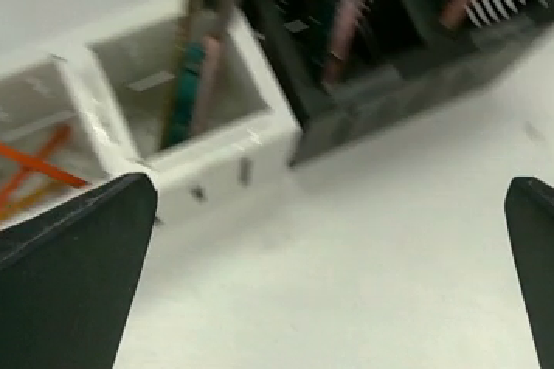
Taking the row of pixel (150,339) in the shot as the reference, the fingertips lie above it.
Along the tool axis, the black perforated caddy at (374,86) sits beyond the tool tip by 6.2 in.
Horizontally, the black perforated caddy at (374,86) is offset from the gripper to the right.
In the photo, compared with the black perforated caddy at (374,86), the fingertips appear lower.
